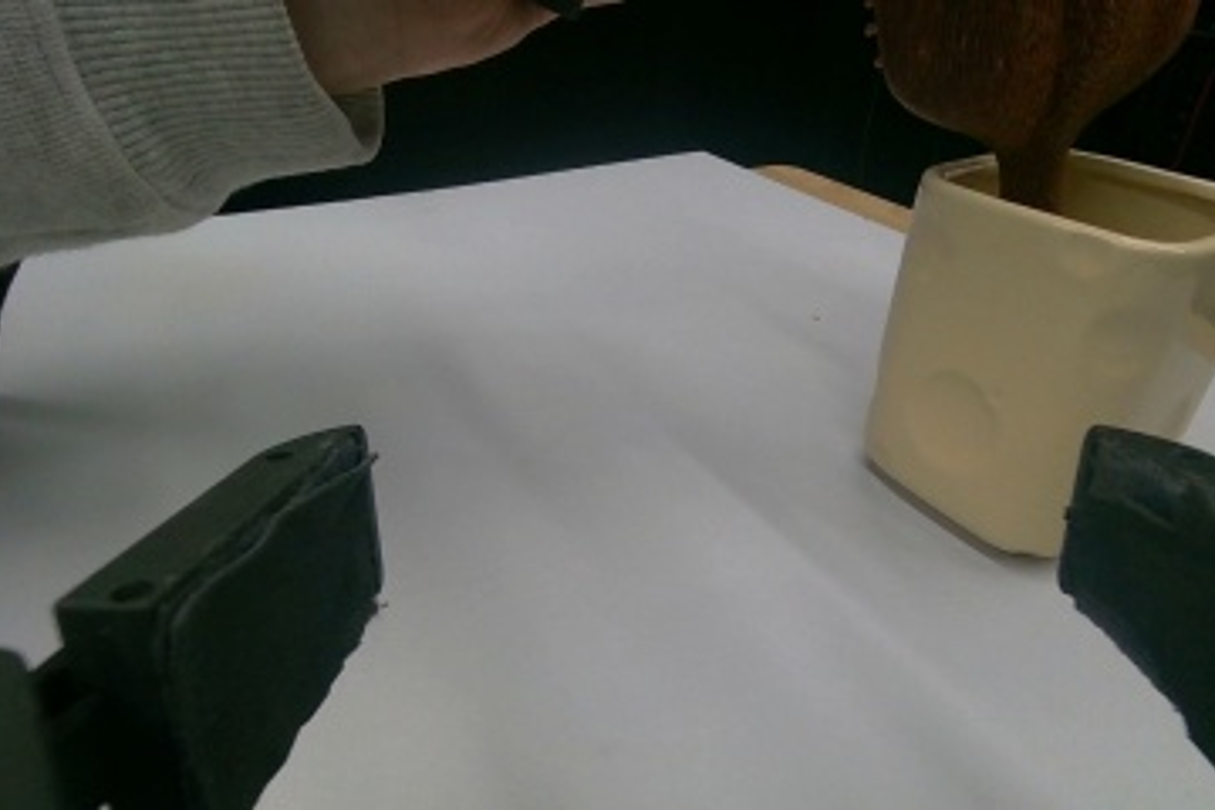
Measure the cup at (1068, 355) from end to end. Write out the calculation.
Actual size ≈ 13.2 cm
Opposite edges: (1021, 550), (1116, 160)
Size in pixels = √((1116 − 1021)² + (550 − 160)²) = 401 px
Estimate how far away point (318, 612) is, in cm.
7.6
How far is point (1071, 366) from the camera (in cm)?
19.2
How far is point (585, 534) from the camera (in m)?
0.242
